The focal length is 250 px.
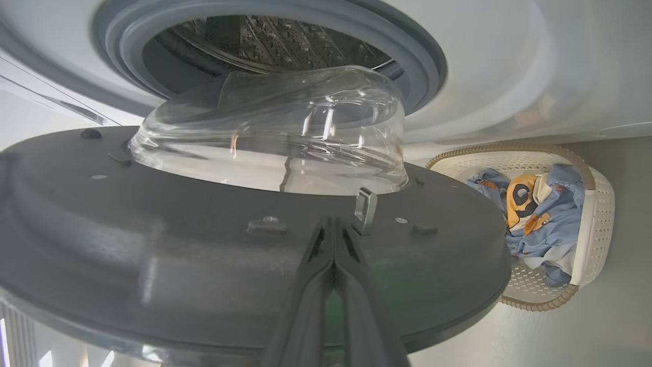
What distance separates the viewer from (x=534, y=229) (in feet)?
1.32

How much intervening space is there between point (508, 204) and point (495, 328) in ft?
0.89

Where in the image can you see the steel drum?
[275,41]

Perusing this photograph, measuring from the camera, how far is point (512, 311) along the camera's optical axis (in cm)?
48.0

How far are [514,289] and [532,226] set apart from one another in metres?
0.11

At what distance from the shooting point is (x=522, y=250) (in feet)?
1.39

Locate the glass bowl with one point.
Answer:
[270, 132]

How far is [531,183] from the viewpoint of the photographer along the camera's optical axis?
41.4cm

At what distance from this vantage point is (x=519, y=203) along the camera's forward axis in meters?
0.43

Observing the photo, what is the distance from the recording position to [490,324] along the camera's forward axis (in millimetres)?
521

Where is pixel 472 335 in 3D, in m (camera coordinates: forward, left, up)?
(0.556, -0.337, -0.346)

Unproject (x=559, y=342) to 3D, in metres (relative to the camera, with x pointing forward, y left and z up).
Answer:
(0.401, -0.398, -0.271)

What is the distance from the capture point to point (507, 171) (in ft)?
1.39

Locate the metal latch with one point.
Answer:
(365, 204)

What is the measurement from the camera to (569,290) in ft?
1.11
